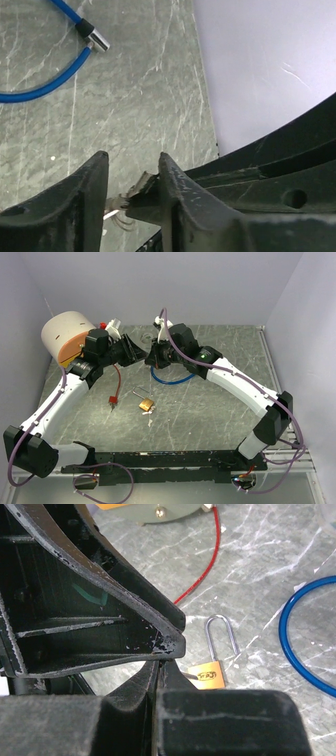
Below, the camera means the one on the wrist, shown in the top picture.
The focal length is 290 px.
> does the spot at <124, 237> sit further than 100 cm away from the lens
nope
> Pick the nearer of the spot at <168, 78> and the spot at <237, 202>.
spot at <237, 202>
> Depth of the spot at <59, 28> from the viewer? (Unit: centimetres) Digits only.
42.9
> How far off is the spot at <226, 75> from whoever took this picture? (Unit: centimetres) Digits only.
80.7
> Tell me the distance between the spot at <168, 78> and the spot at <226, 75>. (Unit: centimetres) Digits only.
22.6
